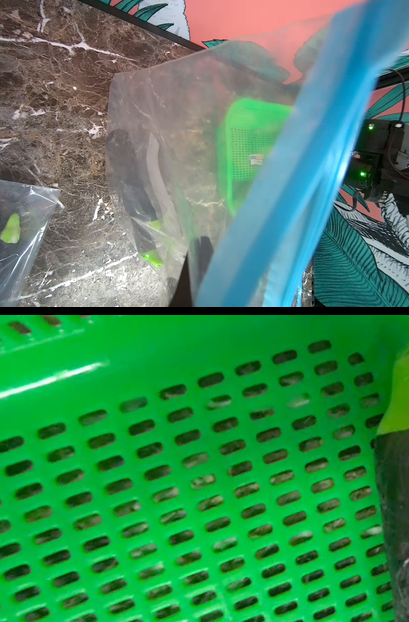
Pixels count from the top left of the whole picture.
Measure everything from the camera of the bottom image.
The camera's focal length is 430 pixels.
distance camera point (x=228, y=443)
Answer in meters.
0.145 meters
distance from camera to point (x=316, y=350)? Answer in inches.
5.4 inches
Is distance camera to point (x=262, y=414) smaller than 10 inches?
Yes
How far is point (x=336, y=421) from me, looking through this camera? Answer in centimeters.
13.8 centimeters
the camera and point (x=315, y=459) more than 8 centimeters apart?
Yes
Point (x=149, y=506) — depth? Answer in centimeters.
14.8 centimeters
